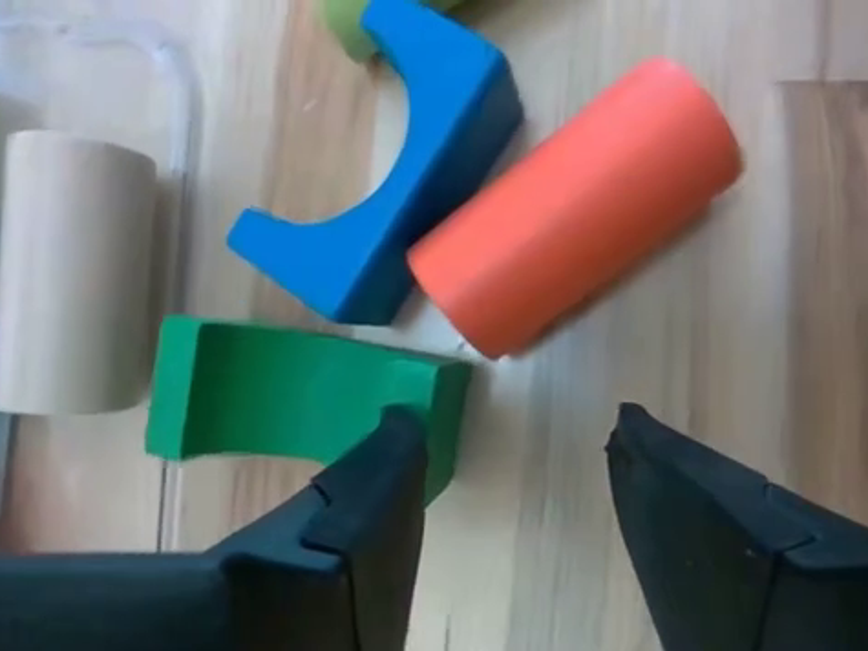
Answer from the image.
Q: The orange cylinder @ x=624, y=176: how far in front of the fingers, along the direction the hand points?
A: 0.4 inches.
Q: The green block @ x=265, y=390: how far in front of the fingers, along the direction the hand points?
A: 0.4 inches.
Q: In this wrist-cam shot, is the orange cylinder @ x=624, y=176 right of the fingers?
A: Yes.
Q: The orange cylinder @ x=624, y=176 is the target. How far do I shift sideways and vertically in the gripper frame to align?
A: Right: 0.7 inches, then up: 1.8 inches.
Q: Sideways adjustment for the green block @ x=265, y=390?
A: Left: 1.9 inches.
